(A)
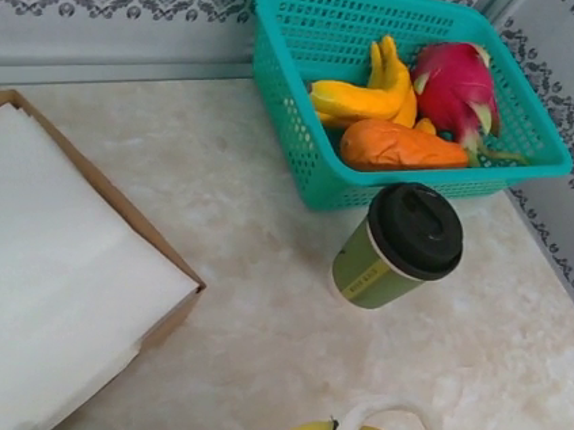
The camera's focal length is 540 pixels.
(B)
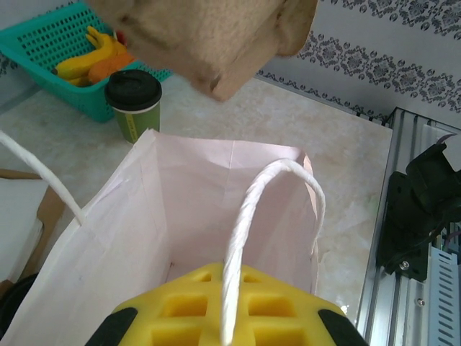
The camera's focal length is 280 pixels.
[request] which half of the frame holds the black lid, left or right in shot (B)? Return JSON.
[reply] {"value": "left"}
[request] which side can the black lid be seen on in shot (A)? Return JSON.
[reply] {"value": "right"}
